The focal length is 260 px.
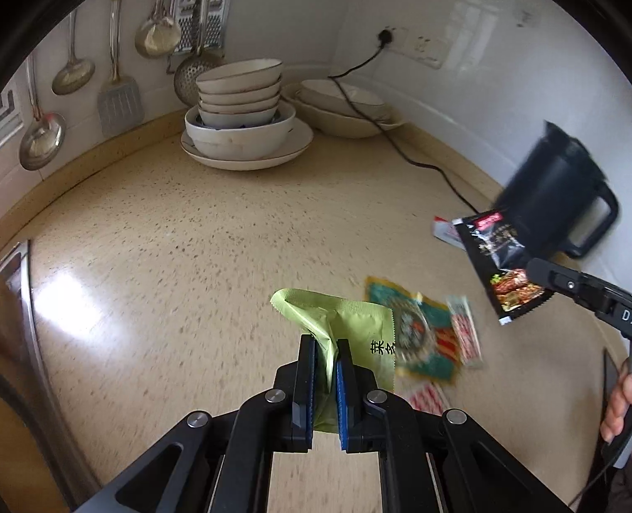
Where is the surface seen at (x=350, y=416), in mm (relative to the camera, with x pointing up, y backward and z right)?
(-46, -64, 10)

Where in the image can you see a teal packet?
(422, 334)

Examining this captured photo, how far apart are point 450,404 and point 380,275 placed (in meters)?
0.182

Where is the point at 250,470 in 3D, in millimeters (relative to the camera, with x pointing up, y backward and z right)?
(-48, -42, -15)

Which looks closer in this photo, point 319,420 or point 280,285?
point 319,420

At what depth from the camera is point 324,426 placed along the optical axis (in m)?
0.086

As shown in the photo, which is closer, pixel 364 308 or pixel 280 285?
pixel 364 308

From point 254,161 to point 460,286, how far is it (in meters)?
0.367

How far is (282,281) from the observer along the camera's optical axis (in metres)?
0.293

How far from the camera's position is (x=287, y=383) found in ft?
0.268

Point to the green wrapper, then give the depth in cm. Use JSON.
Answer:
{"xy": [347, 321], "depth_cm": 11.7}

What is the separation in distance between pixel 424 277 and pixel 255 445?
1.063 ft

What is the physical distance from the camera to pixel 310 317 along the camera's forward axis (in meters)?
0.109

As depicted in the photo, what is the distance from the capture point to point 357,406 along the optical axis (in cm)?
6.8

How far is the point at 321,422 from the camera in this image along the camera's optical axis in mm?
87

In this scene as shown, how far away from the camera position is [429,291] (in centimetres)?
31.7

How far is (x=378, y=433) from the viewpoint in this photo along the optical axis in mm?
58

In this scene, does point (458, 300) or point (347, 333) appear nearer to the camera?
point (347, 333)

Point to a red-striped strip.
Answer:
[463,334]

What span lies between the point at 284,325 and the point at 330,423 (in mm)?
179
